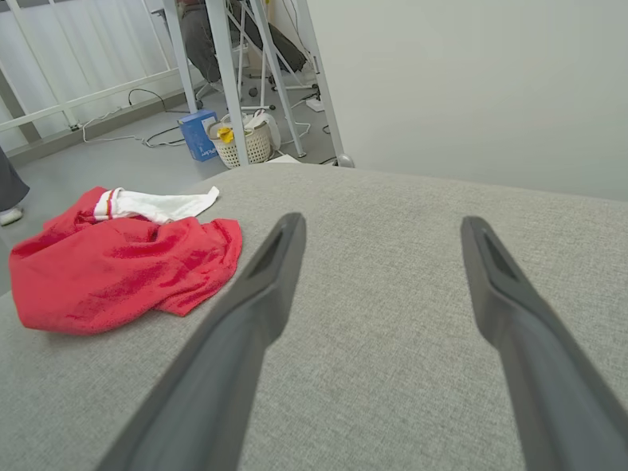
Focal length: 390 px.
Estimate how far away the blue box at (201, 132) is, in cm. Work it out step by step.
True size ~ 18.8 cm
Opposite edges: (195, 113), (211, 157)
Apparent size = sqrt((211 - 195)**2 + (157 - 113)**2) = 47 px
Distance = focal length * true size / apparent size = 390 * 18.8 / 47 = 156.0 cm
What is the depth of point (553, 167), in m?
0.544
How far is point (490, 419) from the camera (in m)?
0.176
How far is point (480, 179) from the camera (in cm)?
62.8
